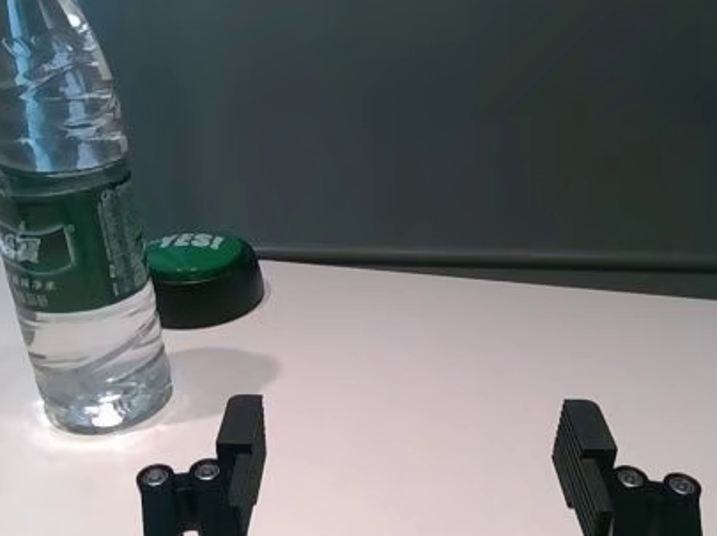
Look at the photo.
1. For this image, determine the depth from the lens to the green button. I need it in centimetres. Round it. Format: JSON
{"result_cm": 43}
